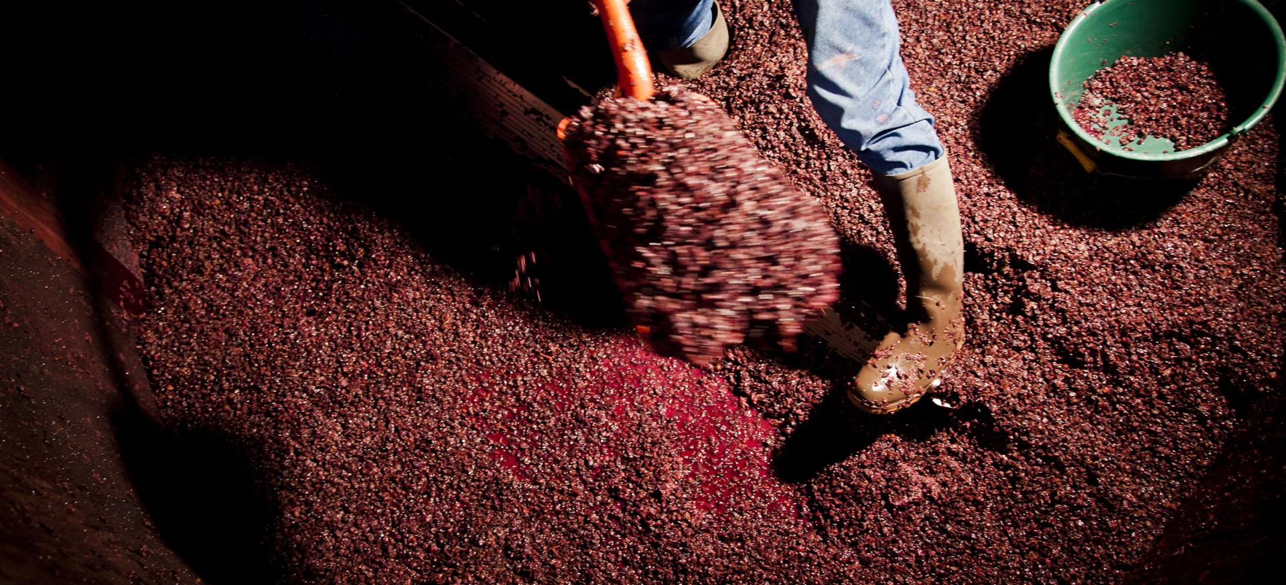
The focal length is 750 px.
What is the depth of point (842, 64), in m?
0.928
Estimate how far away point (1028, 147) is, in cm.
114.5
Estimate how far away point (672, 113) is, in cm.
81.8
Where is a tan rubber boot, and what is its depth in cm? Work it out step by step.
Pixel: (926, 291)
Edge pixels: (900, 409), (939, 157)
Span in the image = √((939 − 900)² + (409 − 157)²) = 255 px
Real span ≈ 35.0 cm
Depth = focal length × real span ÷ span in the image = 750 × 35.0 ÷ 255 = 102.9 cm
